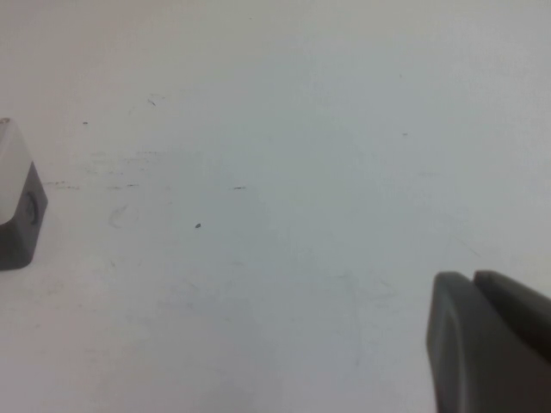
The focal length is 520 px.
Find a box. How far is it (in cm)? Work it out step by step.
Location: (15, 207)
Opposite edges: (23, 140), (23, 267)
Size in the image = 267 - 140 = 127 px
Actual size ≈ 7.9 cm
Depth = focal length * actual size / size in the image = 520 * 7.9 / 127 = 32.3 cm
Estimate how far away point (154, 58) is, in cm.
55.1
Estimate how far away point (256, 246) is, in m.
0.324
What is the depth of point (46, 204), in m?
0.363
